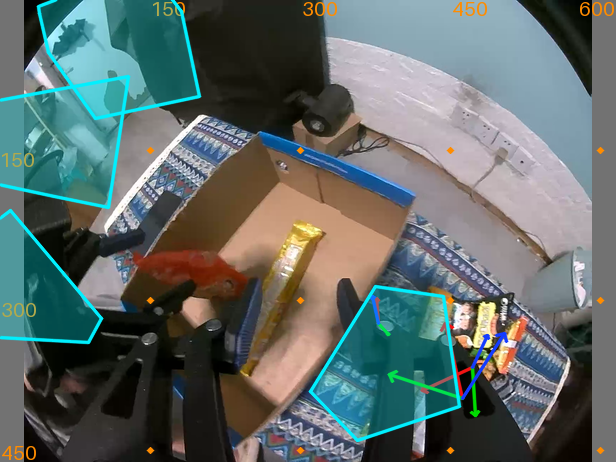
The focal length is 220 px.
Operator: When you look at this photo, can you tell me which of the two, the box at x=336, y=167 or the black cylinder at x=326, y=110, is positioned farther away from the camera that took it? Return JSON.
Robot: {"answer": "black cylinder"}
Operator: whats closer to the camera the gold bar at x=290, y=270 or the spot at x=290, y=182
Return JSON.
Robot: {"answer": "gold bar at x=290, y=270"}
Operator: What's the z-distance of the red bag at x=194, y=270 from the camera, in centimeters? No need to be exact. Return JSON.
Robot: {"answer_cm": 18}
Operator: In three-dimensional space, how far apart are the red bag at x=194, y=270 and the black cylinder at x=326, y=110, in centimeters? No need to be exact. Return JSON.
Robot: {"answer_cm": 71}
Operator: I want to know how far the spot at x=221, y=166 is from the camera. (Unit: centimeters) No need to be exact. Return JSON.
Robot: {"answer_cm": 27}
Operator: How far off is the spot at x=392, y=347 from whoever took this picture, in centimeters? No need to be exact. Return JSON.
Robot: {"answer_cm": 6}
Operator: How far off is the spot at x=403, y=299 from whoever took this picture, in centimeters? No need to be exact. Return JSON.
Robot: {"answer_cm": 26}
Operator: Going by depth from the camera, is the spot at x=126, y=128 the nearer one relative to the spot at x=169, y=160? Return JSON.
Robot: {"answer": false}
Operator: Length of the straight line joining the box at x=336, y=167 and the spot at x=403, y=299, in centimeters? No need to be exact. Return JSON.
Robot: {"answer_cm": 19}
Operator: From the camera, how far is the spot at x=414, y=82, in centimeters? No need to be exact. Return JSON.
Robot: {"answer_cm": 53}
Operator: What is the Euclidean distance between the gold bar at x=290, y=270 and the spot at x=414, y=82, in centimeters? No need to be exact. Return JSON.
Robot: {"answer_cm": 71}
